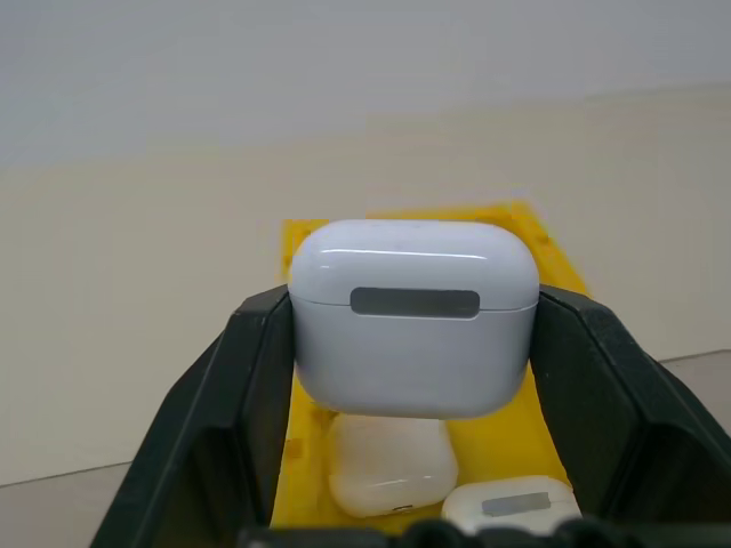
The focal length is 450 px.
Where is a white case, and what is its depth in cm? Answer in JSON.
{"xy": [415, 311], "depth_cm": 8.5}
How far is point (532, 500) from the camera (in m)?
0.15
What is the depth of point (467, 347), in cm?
8.5
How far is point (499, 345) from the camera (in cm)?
8.5
